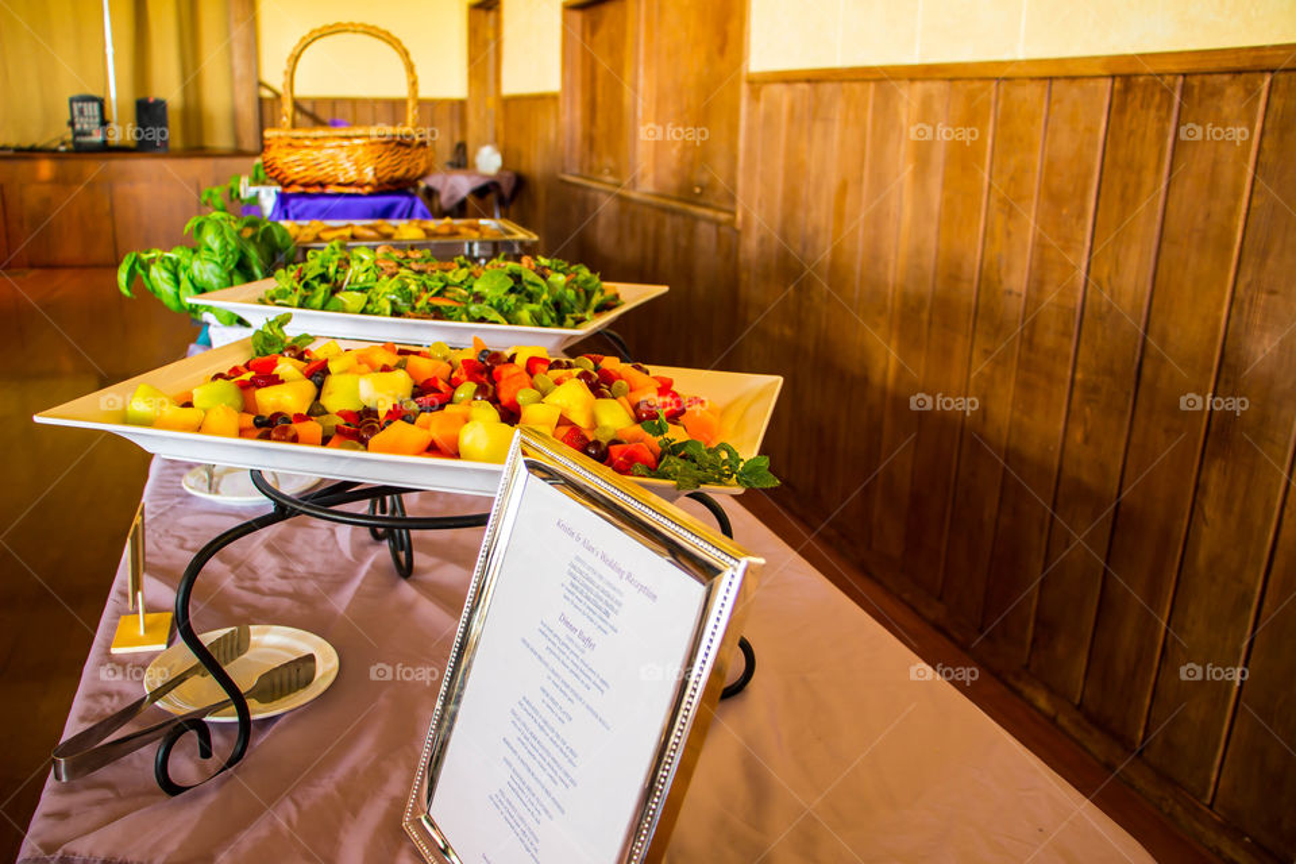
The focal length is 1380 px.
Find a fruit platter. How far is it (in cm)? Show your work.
Location: (435, 411)
Endpoints: (35, 416), (764, 427)
Apparent size = √((764 − 35)² + (427 − 416)²) = 729 px
True size ≈ 50.7 cm
Depth = focal length × true size / apparent size = 1380 × 50.7 / 729 = 96.0 cm
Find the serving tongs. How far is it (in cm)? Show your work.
Location: (134, 709)
Endpoints: (54, 767), (250, 629)
Apparent size = √((250 − 54)² + (767 − 629)²) = 240 px
True size ≈ 13.9 cm
Depth = focal length × true size / apparent size = 1380 × 13.9 / 240 = 79.9 cm
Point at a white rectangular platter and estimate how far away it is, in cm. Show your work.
Location: (385, 469)
Endpoints: (39, 420), (763, 431)
Apparent size = √((763 − 39)² + (431 − 420)²) = 724 px
True size ≈ 49.1 cm
Depth = focal length × true size / apparent size = 1380 × 49.1 / 724 = 93.6 cm
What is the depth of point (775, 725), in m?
0.868
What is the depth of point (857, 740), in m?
0.854
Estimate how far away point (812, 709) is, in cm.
88.3
